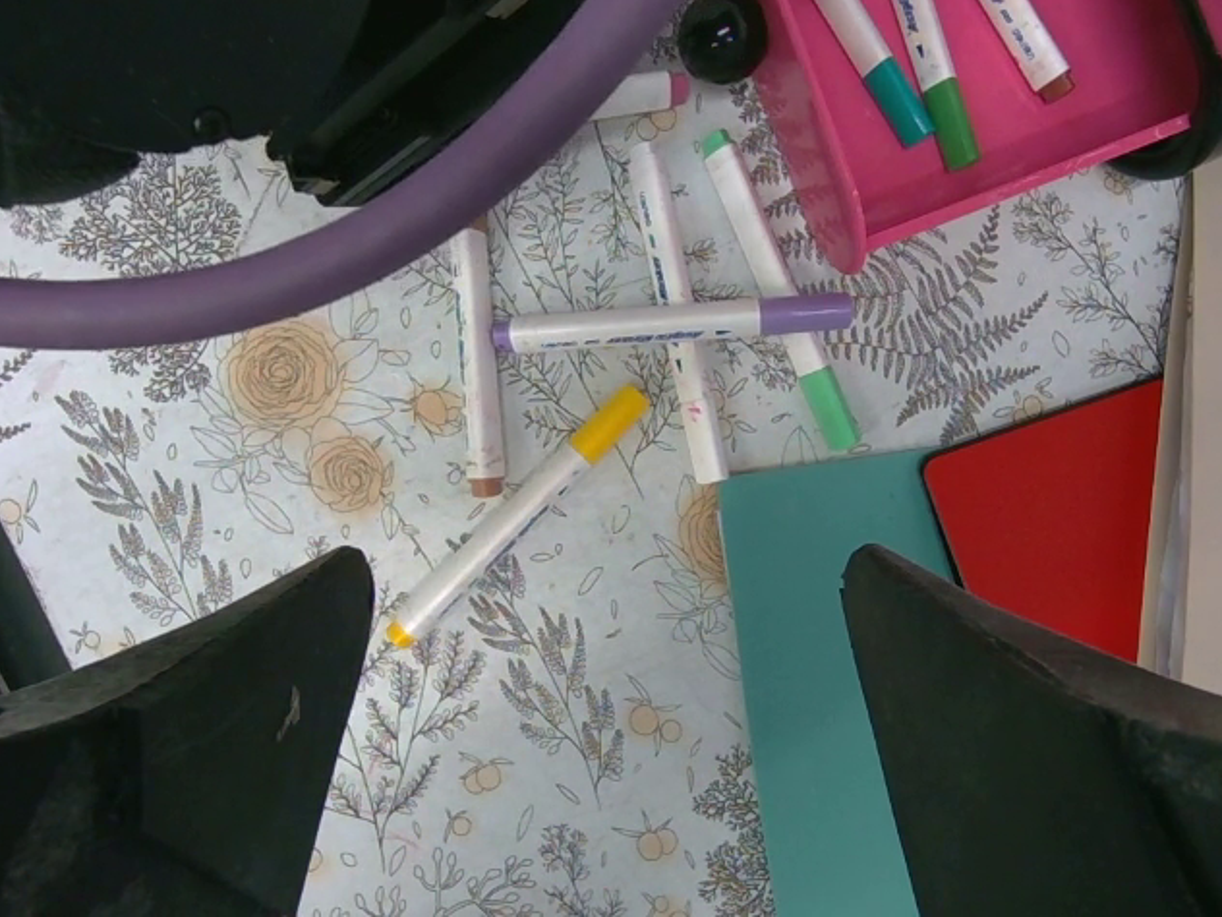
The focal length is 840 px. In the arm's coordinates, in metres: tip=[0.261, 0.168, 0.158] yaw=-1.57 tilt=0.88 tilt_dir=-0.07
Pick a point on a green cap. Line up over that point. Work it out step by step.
Green cap: pixel (960, 147)
Where the gripper would land: (573, 514)
Offset right in the picture ≈ 0.136 m
Offset up in the picture ≈ 0.130 m
Picture right, in the arm's axes = (cos(yaw), sin(yaw)) = (cos(-1.57), sin(-1.57)) = (0.001, -1.000)
Picture up, in the arm's axes = (-sin(yaw), cos(yaw)) = (1.000, 0.001)
Move = offset right × picture right + offset up × picture up = 0.136 × (0.001, -1.000) + 0.130 × (1.000, 0.001) = (0.130, -0.136) m
New position = tip + move = (0.261, 0.168) + (0.130, -0.136) = (0.391, 0.032) m
Length of the move = √(0.130² + (-0.136)²) = 0.188 m
Already lined up (within 0.02 m)? 0.188 ≥ 0.02, so no
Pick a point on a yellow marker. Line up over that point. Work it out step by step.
Yellow marker: pixel (497, 531)
Where the gripper would land: (573, 514)
Offset right in the picture ≈ -0.027 m
Offset up in the picture ≈ -0.005 m
Picture right, in the arm's axes = (cos(yaw), sin(yaw)) = (cos(-1.57), sin(-1.57)) = (0.001, -1.000)
Picture up, in the arm's axes = (-sin(yaw), cos(yaw)) = (1.000, 0.001)
Move = offset right × picture right + offset up × picture up = -0.027 × (0.001, -1.000) + (-0.005) × (1.000, 0.001) = (-0.005, 0.027) m
New position = tip + move = (0.261, 0.168) + (-0.005, 0.027) = (0.256, 0.195) m
Length of the move = √((-0.005)² + 0.027²) = 0.027 m
Already lined up (within 0.02 m)? 0.027 ≥ 0.02, so no
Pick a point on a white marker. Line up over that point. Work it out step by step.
White marker: pixel (662, 240)
Where the gripper would land: (573, 514)
Offset right in the picture ≈ 0.031 m
Offset up in the picture ≈ 0.097 m
Picture right, in the arm's axes = (cos(yaw), sin(yaw)) = (cos(-1.57), sin(-1.57)) = (0.001, -1.000)
Picture up, in the arm's axes = (-sin(yaw), cos(yaw)) = (1.000, 0.001)
Move = offset right × picture right + offset up × picture up = 0.031 × (0.001, -1.000) + 0.097 × (1.000, 0.001) = (0.097, -0.031) m
New position = tip + move = (0.261, 0.168) + (0.097, -0.031) = (0.358, 0.137) m
Length of the move = √(0.097² + (-0.031)²) = 0.102 m
Already lined up (within 0.02 m)? 0.102 ≥ 0.02, so no
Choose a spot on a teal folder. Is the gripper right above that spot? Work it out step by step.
Teal folder: pixel (799, 515)
Where the gripper would land: (573, 514)
Offset right in the picture ≈ 0.083 m
Offset up in the picture ≈ 0.000 m
Picture right, in the arm's axes = (cos(yaw), sin(yaw)) = (cos(-1.57), sin(-1.57)) = (0.001, -1.000)
Picture up, in the arm's axes = (-sin(yaw), cos(yaw)) = (1.000, 0.001)
Move = offset right × picture right + offset up × picture up = 0.083 × (0.001, -1.000) + 0.000 × (1.000, 0.001) = (0.000, -0.083) m
New position = tip + move = (0.261, 0.168) + (0.000, -0.083) = (0.261, 0.085) m
Length of the move = √(0.000² + (-0.083)²) = 0.083 m
Lined up (within 0.02 m)? 0.083 ≥ 0.02, so no
